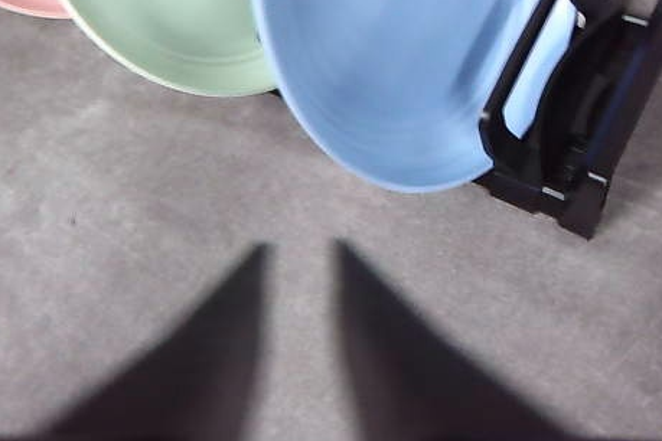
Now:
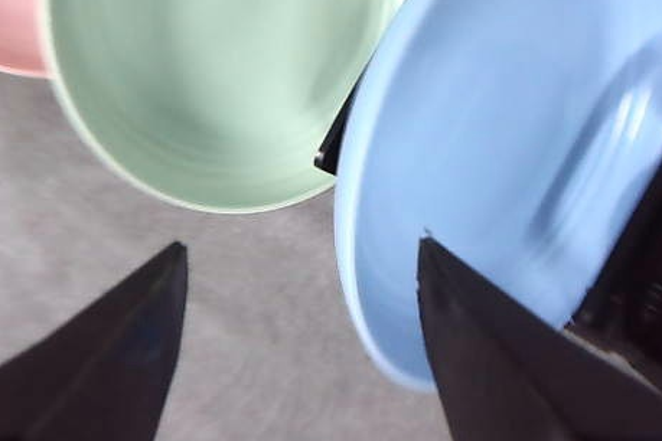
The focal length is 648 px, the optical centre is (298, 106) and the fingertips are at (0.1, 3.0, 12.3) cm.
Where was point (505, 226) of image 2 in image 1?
[428, 83]
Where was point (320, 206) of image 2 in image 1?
[274, 125]
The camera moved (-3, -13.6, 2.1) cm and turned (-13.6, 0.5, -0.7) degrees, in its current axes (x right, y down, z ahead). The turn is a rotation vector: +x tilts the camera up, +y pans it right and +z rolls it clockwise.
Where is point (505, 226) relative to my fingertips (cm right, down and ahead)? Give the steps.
In image 1: (428, 83)
Lens distortion: small
Corrected for the turn = (428, 83) rotated by (13.6, -0.5, 0.7) degrees = (428, -73)
Shift in y = -73 − 226 = -299 px
Pixels from centre = -73 − 106 = -179 px
Depth = (focal length × move down − pixels from centre × move ahead) ÷ shift = (648 × (-13.6) − (-179) × 2.1) ÷ (-299) = (-8812.8 − (-375.9)) ÷ (-299) = -8436.9 ÷ (-299) = 28.2 cm
Right of the camera = (x − centre x) × depth ÷ focal length = (505 − 298) × 28.2 ÷ 648 = 9.0 cm
Down from the camera = (y − centre y) × depth ÷ focal length = (226 − 106) × 28.2 ÷ 648 = 5.2 cm
Offset = (right, down, depth) − fingertips = (9.0, 5.2, 28.2) − (0.1, 3.0, 12.3) = (8.9, 2.2, 15.9) cm
If I closed now, would that point be between the fingertips? no
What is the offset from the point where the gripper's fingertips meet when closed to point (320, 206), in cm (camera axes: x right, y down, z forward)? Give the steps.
In image 1: (274, 125)
Lens distortion: small
Corrected for the turn = (274, 125) rotated by (13.6, -0.5, 0.7) degrees = (268, -31)
Shift in y = -31 − 206 = -237 px
Pixels from centre = -31 − 106 = -137 px
Depth = (focal length × move down − pixels from centre × move ahead) ÷ shift = (648 × (-13.6) − (-137) × 2.1) ÷ (-237) = (-8812.8 − (-287.7)) ÷ (-237) = -8525.1 ÷ (-237) = 36.0 cm
Right of the camera = (x − centre x) × depth ÷ focal length = (320 − 298) × 36.0 ÷ 648 = 1.2 cm
Down from the camera = (y − centre y) × depth ÷ focal length = (206 − 106) × 36.0 ÷ 648 = 5.6 cm
Offset = (right, down, depth) − fingertips = (1.2, 5.6, 36.0) − (0.1, 3.0, 12.3) = (1.1, 2.6, 23.7) cm
If I closed now, would that point be between the fingertips? no
